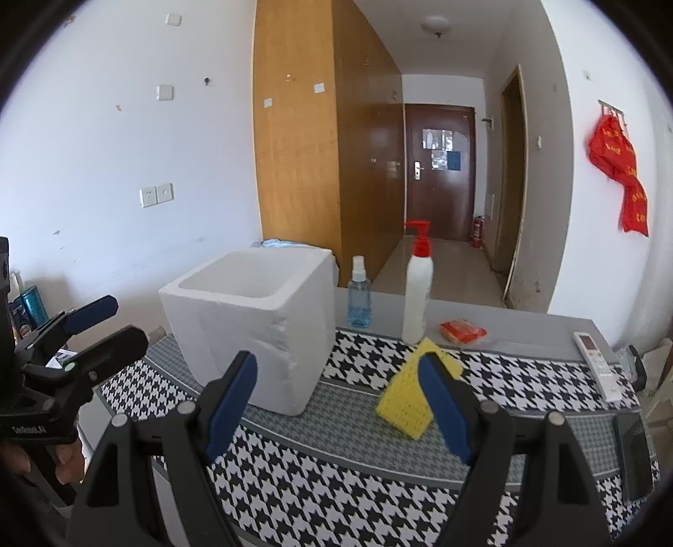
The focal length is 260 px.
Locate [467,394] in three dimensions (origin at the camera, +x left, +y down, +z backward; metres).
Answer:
(-0.047, 0.039, -0.079)

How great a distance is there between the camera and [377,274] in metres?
2.53

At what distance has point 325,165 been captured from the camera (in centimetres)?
135.9

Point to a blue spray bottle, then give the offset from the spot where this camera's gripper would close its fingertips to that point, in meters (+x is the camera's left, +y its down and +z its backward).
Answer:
[359,295], offset (-0.037, -0.021, -0.320)

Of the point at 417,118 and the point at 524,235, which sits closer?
the point at 524,235

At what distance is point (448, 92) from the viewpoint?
2644 millimetres

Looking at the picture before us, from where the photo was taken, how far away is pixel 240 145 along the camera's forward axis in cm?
135.2

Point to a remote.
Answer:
(595, 362)

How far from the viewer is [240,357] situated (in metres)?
0.10

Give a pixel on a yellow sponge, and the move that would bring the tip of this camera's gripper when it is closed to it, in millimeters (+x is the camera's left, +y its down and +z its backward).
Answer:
[406, 396], offset (-78, 89, -140)

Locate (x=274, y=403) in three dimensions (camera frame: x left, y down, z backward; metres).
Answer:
(0.076, 0.143, -0.286)

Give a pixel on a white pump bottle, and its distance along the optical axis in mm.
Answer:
(417, 290), 372 mm

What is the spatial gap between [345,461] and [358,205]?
5.534ft

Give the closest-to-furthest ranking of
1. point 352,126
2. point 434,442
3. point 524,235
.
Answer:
point 434,442 → point 352,126 → point 524,235

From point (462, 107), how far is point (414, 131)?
2.780 feet

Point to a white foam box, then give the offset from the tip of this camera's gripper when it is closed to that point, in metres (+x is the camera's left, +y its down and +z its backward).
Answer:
(253, 320), offset (0.080, -0.005, -0.104)

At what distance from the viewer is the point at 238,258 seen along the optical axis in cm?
39.3

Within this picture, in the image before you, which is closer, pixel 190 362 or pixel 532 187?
pixel 190 362

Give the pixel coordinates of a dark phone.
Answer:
(633,450)

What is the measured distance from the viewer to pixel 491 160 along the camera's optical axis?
8.432 ft

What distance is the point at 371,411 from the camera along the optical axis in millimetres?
299

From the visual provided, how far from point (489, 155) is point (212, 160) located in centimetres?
327.8

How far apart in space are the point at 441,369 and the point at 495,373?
323 mm
